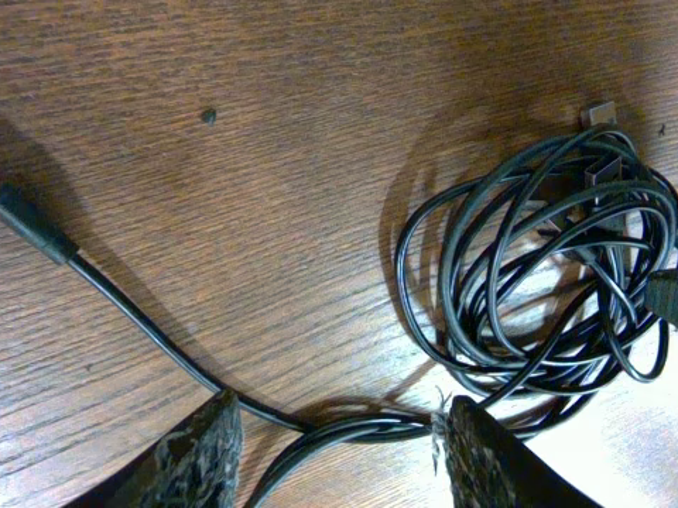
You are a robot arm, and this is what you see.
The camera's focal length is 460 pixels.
Q: Tell me the distance between the surface at 653,440 and the surface at 386,174.
A: roughly 22.6 cm
Q: Based on this photo, what's the distance between the surface at 239,273 and the surface at 242,182?
A: roughly 2.6 cm
Q: I want the depth gap: how far behind the surface at 95,398 is the surface at 588,268?
A: roughly 5.2 cm
Q: How far does the surface at 386,174 lie from the point of view of this shot?
A: roughly 13.9 cm
Q: I need the actual distance from the surface at 588,268 to the surface at 95,398, not the on-screen one.
A: roughly 18.0 cm
Q: Judging by depth only, is the surface at 653,440 nearer to the viewer than the surface at 242,182?
A: nope
